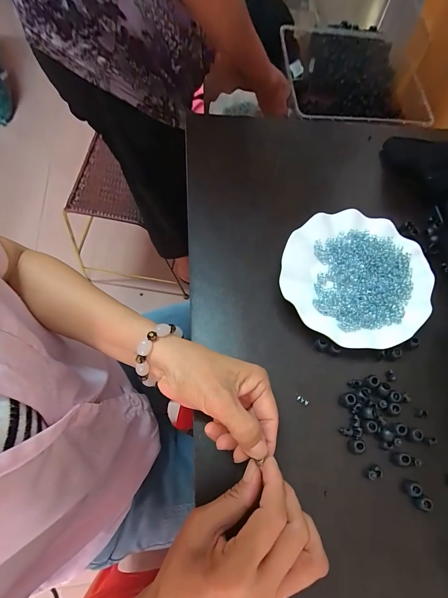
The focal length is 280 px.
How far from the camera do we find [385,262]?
1.113 ft

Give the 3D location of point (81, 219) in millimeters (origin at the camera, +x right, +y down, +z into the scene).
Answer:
(-393, -201, 937)

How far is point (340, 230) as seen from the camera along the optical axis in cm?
36.6

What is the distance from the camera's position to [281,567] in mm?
146

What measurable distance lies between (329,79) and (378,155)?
0.491 metres

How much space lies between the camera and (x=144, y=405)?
39.1 cm

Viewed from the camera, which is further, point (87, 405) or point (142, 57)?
point (142, 57)

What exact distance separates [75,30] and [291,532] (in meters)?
0.622

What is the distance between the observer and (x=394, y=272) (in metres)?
0.333

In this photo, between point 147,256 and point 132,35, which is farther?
point 147,256

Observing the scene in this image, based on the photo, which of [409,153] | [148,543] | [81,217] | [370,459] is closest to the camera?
[370,459]

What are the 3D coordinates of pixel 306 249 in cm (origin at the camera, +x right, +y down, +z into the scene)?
(10.8, -5.6, 35.8)

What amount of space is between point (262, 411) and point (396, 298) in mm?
222

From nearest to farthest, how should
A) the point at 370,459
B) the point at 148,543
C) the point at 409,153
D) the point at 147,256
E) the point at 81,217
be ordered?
the point at 370,459 → the point at 148,543 → the point at 409,153 → the point at 81,217 → the point at 147,256

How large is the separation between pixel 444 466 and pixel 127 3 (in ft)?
2.201

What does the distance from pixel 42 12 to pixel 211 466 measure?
1.933 feet

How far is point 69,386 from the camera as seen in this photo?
293 mm

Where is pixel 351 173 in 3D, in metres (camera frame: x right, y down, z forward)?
(0.221, -0.201, 0.495)

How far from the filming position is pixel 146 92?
520mm

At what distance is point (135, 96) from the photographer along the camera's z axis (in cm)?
52.0

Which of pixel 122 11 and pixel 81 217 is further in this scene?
pixel 81 217

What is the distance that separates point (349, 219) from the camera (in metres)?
0.368

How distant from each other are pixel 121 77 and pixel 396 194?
0.454m
